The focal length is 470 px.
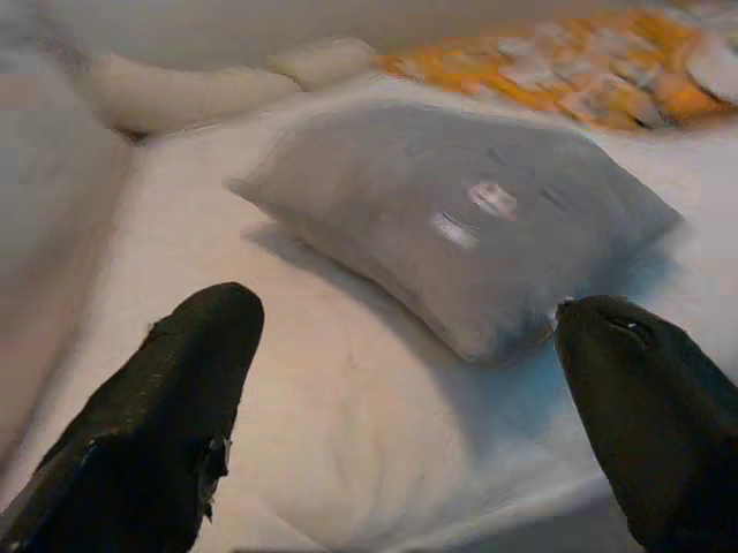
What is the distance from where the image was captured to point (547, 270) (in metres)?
0.317

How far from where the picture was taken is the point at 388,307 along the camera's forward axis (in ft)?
1.492

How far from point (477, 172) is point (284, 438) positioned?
0.826ft

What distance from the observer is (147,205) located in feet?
2.763

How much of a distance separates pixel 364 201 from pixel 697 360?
0.334m

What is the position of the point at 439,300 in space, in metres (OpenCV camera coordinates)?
(0.043, 0.015, 0.316)

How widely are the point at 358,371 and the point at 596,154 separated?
27.1 cm

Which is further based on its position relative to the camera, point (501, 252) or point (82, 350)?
point (82, 350)

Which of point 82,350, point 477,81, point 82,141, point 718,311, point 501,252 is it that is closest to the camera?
point 501,252

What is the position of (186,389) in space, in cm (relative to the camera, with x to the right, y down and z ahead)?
(-2.8, 1.6, 6.8)

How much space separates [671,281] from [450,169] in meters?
0.237

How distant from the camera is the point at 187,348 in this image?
0.073 meters

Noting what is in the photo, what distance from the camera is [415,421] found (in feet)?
1.169

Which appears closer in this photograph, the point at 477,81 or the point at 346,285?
the point at 346,285

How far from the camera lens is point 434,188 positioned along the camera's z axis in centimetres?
36.3

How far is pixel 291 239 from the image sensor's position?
0.603 meters

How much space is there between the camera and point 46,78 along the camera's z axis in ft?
2.880

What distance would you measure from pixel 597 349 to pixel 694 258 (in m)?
0.447

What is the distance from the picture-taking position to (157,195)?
872 mm

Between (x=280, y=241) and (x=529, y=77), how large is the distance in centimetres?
70.8

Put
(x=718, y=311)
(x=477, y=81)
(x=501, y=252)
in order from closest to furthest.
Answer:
(x=501, y=252)
(x=718, y=311)
(x=477, y=81)

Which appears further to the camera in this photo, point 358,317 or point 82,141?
point 82,141

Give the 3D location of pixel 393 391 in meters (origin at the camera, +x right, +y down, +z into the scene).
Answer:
(0.014, 0.091, 0.376)
